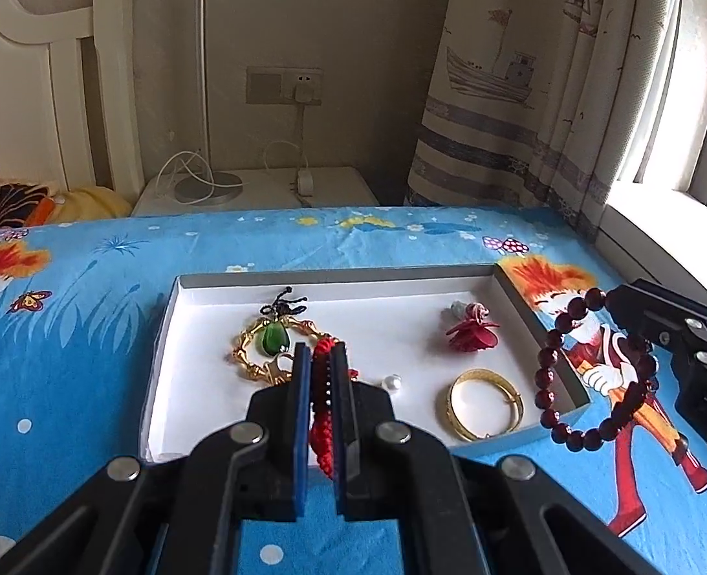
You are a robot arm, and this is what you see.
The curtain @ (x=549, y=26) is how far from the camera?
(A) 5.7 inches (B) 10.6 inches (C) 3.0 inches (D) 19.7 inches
D
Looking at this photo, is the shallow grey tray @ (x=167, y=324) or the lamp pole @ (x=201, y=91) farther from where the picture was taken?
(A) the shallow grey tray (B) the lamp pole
B
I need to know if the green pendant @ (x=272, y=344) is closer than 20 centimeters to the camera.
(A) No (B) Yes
A
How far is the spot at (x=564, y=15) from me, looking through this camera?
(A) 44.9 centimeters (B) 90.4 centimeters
A
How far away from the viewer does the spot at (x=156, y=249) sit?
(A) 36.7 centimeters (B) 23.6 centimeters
A
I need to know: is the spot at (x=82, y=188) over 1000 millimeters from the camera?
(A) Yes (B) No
B
